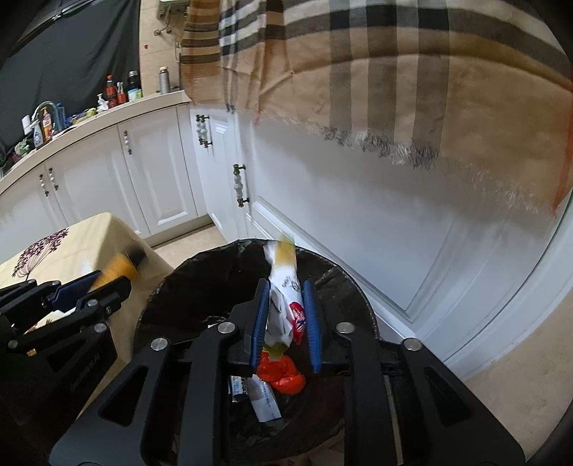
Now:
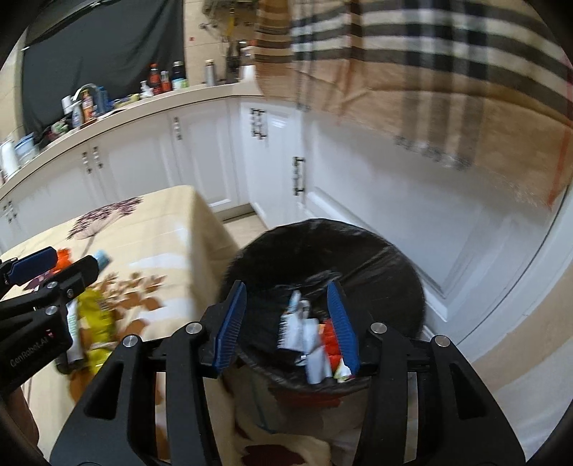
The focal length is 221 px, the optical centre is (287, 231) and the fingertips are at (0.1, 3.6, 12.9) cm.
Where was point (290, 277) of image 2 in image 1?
[227, 304]
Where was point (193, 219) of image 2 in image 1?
[99, 255]
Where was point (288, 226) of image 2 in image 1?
[212, 251]
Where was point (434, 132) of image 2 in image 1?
[376, 114]
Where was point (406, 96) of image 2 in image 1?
[334, 71]
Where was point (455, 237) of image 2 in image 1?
[421, 253]
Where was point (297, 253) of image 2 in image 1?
[226, 280]
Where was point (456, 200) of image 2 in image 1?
[419, 208]
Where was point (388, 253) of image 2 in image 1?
[334, 276]
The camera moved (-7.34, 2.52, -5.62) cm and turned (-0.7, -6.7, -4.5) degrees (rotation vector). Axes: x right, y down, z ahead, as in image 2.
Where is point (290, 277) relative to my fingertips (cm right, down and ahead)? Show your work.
Same point in image 1: (227, 304)
Lens distortion: too large to triangulate
Depth by eye: about 39.5 cm
Right of the camera = (x - centre x) * depth / focal length = (290 - 287) * 39.5 / 221 = 0.5 cm
Down from the camera = (y - centre y) * depth / focal length = (277 - 231) * 39.5 / 221 = 8.2 cm
From the fingertips = (right, down, depth) - fingertips = (0.5, 8.2, 39.5) - (0.1, 3.6, 12.9) = (0.4, 4.6, 26.6) cm
Would closing now pinch that exact spot? no
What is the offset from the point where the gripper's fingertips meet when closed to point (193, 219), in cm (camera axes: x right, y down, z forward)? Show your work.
Same point in image 1: (99, 255)
Lens distortion: too large to triangulate
Depth by eye: about 27.0 cm
Right of the camera: about -12.3 cm
Down from the camera: about -1.5 cm
From the fingertips = (right, down, depth) - fingertips = (-12.3, -1.5, 27.0) - (0.1, 3.6, 12.9) = (-12.4, -5.1, 14.1) cm
Would closing now pinch that exact spot? no
